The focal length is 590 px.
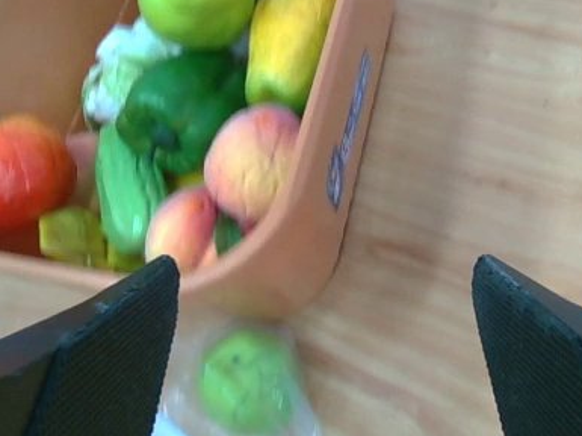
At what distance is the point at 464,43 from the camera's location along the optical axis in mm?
493

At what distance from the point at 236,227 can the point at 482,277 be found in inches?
8.83

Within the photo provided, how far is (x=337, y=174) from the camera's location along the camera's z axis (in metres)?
0.39

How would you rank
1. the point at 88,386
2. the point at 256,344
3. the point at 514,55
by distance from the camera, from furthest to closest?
the point at 514,55
the point at 256,344
the point at 88,386

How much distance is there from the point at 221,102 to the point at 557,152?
0.832ft

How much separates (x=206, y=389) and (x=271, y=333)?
0.06m

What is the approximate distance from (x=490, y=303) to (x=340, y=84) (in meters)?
0.24

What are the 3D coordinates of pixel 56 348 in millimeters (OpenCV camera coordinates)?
(-34, 19, 89)

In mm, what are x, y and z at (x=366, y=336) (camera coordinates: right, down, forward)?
(55, 85, 425)

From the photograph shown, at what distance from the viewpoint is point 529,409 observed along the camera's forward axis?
105 mm

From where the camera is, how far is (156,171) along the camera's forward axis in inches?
15.98

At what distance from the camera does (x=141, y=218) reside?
384 mm

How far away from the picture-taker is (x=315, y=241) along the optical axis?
0.37 meters

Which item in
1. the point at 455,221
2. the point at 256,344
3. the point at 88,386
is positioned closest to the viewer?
the point at 88,386

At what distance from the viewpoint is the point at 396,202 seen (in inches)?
17.96

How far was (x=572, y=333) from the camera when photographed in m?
0.09

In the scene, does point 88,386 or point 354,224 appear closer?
point 88,386

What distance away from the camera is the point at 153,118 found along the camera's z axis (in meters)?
0.37

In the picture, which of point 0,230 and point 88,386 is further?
point 0,230

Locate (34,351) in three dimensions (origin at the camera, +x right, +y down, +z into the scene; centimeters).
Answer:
(-3.7, 1.9, 8.8)

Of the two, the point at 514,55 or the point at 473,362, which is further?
the point at 514,55

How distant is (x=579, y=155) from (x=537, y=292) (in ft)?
1.19
